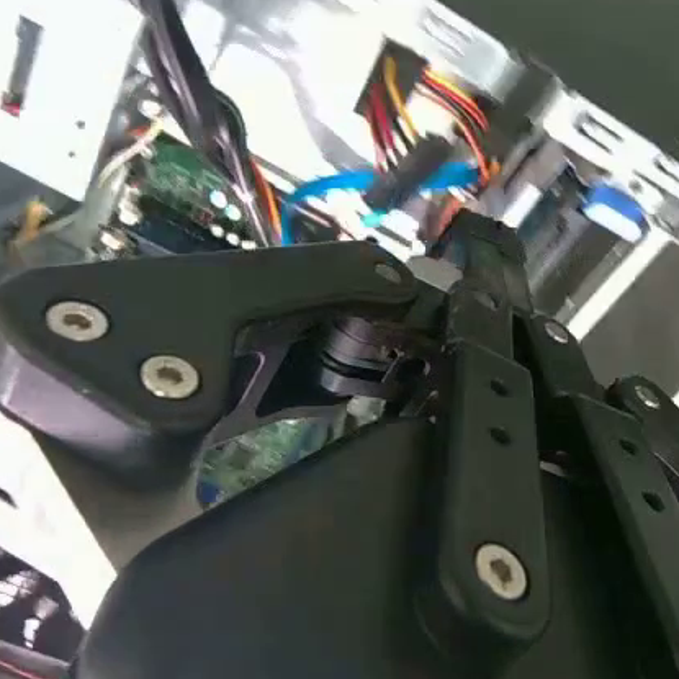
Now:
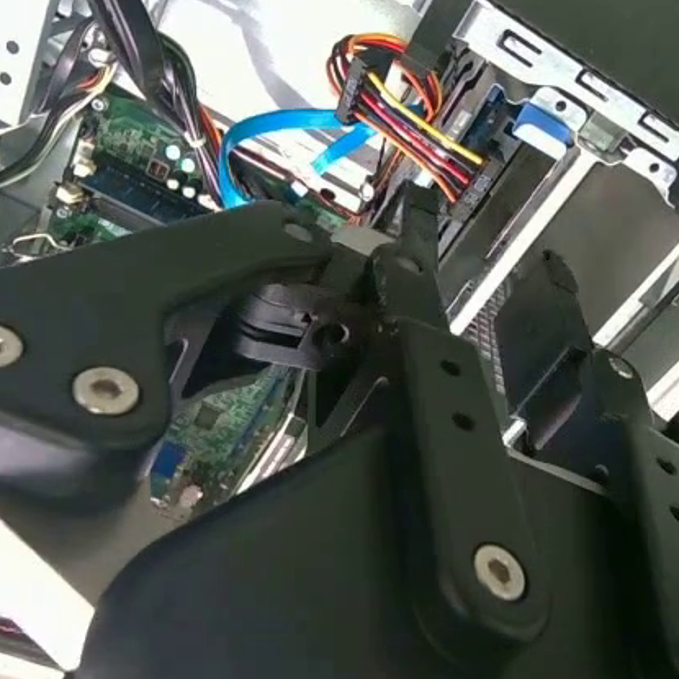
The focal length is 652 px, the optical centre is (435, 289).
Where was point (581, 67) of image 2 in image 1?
[659, 151]
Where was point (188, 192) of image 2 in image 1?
[233, 239]
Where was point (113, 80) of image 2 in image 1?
[163, 129]
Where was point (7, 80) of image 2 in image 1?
[72, 156]
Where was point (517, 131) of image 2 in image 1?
[589, 211]
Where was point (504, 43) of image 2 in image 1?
[582, 126]
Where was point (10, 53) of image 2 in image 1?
[78, 130]
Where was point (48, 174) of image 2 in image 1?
[94, 217]
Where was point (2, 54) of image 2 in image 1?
[70, 132]
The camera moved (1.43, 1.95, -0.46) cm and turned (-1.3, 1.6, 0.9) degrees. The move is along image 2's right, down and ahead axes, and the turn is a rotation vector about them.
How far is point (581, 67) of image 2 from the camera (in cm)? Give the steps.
In image 1: (659, 151)
Lens distortion: small
With the camera's turn undone = (659, 151) rotated by (1.3, -1.6, -0.9) degrees = (638, 133)
Parallax in y = 133 - 67 = 66 px
Pixels from centre = 133 - 289 = -156 px
Depth = (focal length * move down - pixels from centre * move ahead) / parallax = (652 * 1.95 - (-156) * (-0.46)) / 66 = (1271.4 - 71.76) / 66 = 1199.64 / 66 = 18.2 cm
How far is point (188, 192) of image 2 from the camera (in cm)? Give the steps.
In image 1: (233, 239)
Lens distortion: small
With the camera's turn undone = (233, 239) rotated by (1.3, -1.6, -0.9) degrees = (212, 227)
Parallax in y = 227 - 192 = 35 px
Pixels from centre = 227 - 289 = -62 px
Depth = (focal length * move down - pixels from centre * move ahead) / parallax = (652 * 1.95 - (-62) * (-0.46)) / 35 = (1271.4 - 28.52) / 35 = 1242.88 / 35 = 35.5 cm
